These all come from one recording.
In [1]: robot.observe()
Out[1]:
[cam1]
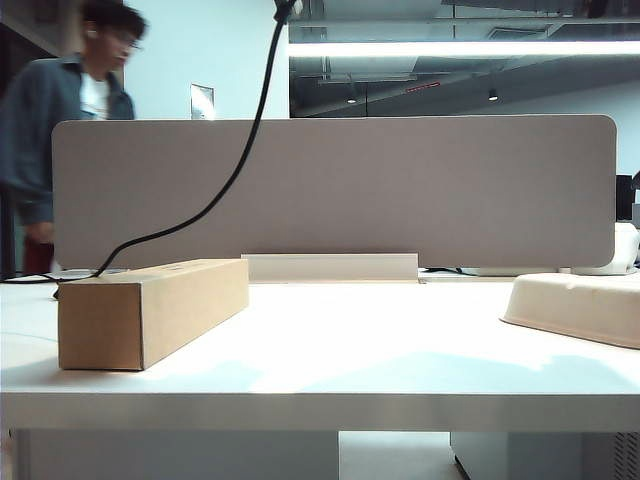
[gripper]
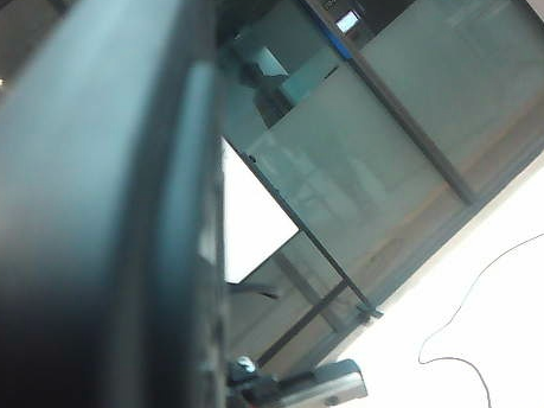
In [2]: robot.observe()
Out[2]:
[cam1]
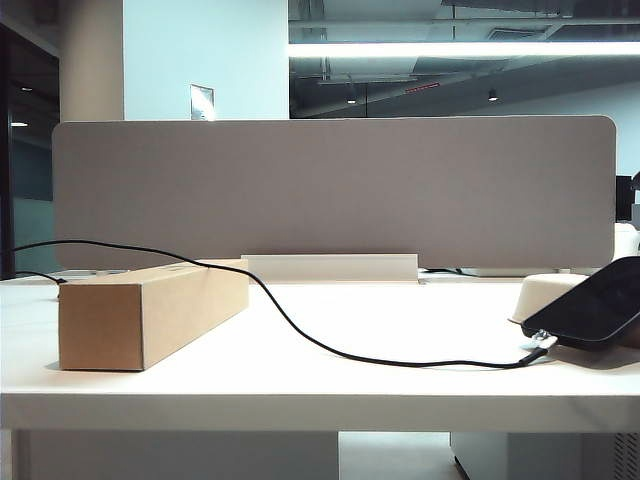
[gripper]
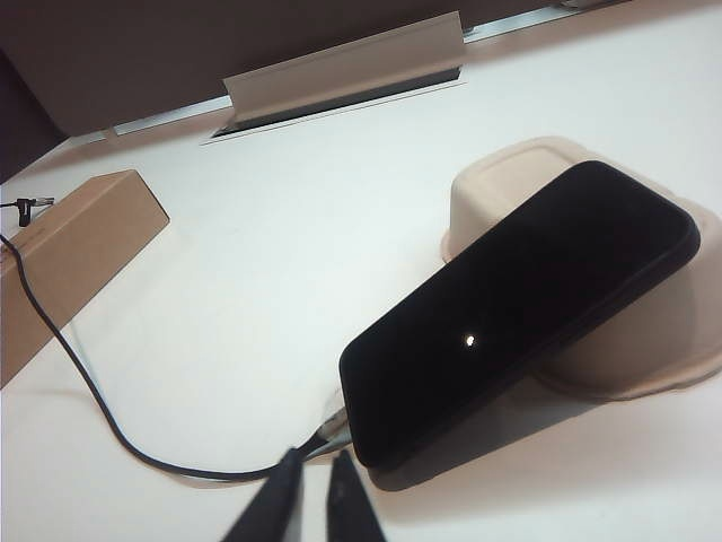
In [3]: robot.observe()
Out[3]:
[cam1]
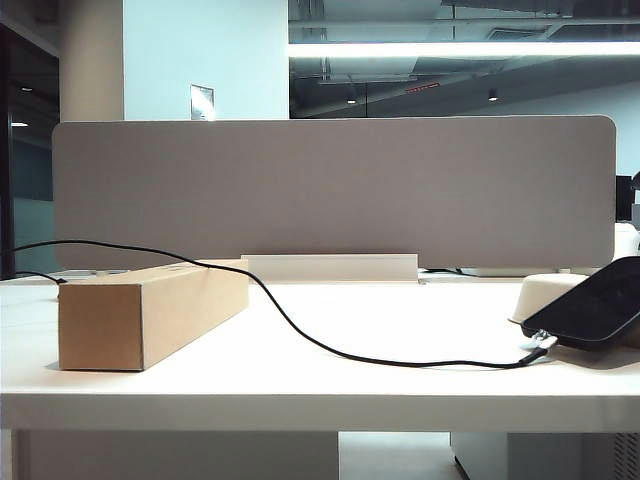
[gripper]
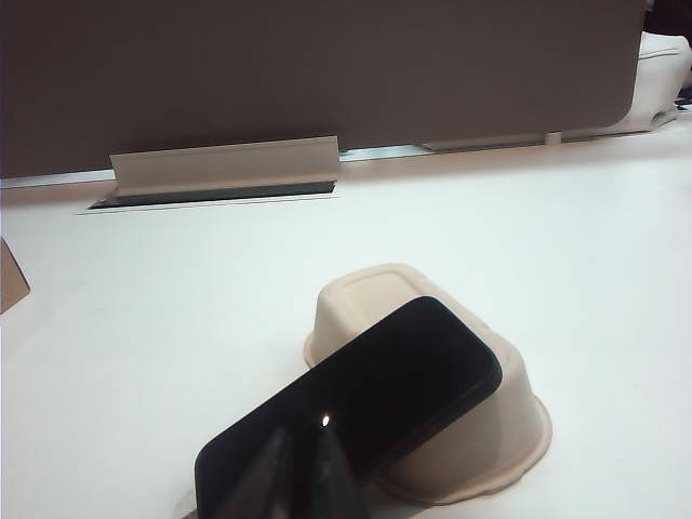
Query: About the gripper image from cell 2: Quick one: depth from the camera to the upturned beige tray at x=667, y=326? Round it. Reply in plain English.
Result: Estimated at 0.2 m.
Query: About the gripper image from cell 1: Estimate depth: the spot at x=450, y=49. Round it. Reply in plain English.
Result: Around 3.0 m.
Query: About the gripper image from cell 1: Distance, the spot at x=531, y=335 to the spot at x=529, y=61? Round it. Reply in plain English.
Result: Approximately 2.8 m.
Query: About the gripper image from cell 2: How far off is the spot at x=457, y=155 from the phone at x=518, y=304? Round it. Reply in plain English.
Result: It comes to 0.3 m.
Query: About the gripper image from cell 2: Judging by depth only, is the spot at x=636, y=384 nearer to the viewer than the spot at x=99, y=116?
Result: yes
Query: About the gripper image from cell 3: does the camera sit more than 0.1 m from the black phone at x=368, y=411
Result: yes
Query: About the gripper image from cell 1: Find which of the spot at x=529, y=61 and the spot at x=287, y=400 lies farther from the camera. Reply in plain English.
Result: The spot at x=529, y=61, by depth.
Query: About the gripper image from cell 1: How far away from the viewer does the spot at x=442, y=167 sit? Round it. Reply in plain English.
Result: That's 2.9 m.
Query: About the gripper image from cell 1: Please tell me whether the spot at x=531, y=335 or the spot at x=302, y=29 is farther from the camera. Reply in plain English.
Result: The spot at x=302, y=29 is more distant.
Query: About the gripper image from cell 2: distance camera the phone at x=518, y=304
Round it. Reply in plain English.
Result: Roughly 0.2 m.
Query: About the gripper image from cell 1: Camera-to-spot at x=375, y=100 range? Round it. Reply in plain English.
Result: About 2.9 m.
